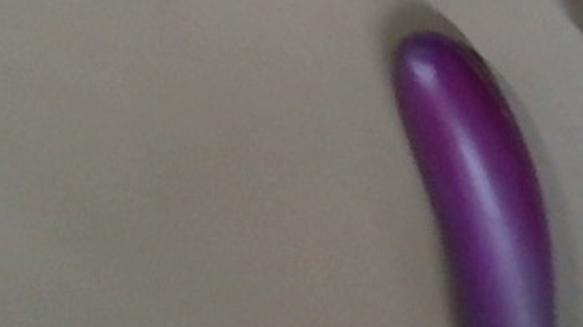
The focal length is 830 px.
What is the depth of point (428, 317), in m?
0.368
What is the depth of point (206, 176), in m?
0.361
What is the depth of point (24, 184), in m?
0.387
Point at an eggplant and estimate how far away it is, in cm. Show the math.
Position in the image: (492, 240)
Edges: (450, 281), (555, 259)
Apparent span = sqrt((555 - 450)**2 + (281 - 259)**2) = 107 px
Real span ~ 4.1 cm
Distance from the camera = focal length * real span / apparent span = 830 * 4.1 / 107 = 31.8 cm
